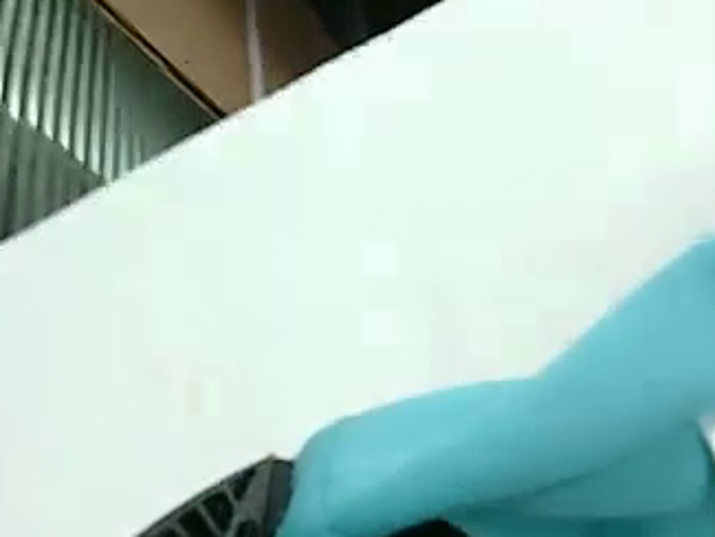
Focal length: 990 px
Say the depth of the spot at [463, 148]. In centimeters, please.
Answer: about 43.5 cm
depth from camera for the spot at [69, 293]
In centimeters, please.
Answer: about 51.9 cm
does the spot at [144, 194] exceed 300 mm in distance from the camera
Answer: yes
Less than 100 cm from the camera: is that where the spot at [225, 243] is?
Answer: yes
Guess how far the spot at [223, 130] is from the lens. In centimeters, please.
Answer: about 52.7 cm
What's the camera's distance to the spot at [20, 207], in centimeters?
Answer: about 112.9 cm
